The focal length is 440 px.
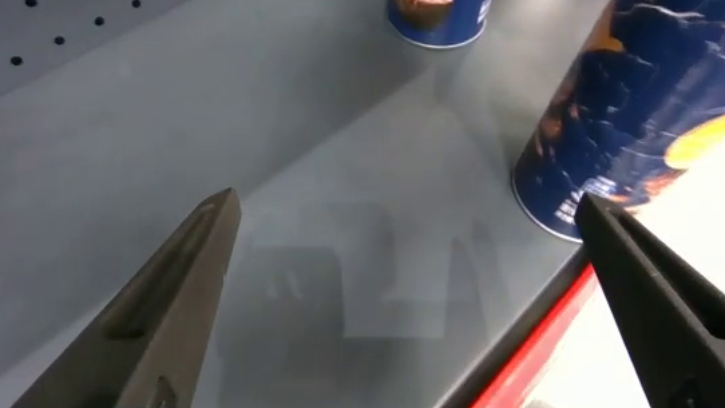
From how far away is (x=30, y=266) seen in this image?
0.681 feet

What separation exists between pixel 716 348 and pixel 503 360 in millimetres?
122

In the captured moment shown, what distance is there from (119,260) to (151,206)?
0.030 m

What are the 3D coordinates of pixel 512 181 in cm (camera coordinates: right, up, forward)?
(7.9, 1.2, 22.8)

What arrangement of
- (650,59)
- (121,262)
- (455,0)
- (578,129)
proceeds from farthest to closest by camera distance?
(455,0) → (121,262) → (578,129) → (650,59)

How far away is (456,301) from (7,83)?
0.282 metres

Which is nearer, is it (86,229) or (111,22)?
(86,229)

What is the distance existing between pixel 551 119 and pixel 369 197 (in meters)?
0.093

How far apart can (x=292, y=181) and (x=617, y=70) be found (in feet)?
0.504

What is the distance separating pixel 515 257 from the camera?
0.208m

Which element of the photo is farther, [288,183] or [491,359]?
[288,183]

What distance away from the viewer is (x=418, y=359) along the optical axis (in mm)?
184

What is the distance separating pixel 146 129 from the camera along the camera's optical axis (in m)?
0.251

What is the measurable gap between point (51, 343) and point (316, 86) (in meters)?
0.185

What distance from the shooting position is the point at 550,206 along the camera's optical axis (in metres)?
0.202

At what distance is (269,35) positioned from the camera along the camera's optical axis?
29.3 centimetres

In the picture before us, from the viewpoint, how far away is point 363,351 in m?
0.186

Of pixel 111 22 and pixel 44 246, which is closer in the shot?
pixel 44 246

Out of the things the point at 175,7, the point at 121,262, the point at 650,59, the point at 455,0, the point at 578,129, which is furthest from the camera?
the point at 175,7

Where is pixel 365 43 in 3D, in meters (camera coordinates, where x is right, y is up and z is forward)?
(0.003, 0.103, 0.288)

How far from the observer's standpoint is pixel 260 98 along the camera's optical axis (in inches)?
10.37

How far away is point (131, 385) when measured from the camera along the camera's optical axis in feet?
0.233

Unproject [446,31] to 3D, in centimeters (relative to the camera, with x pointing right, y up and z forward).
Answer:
(5.2, 10.6, 27.4)
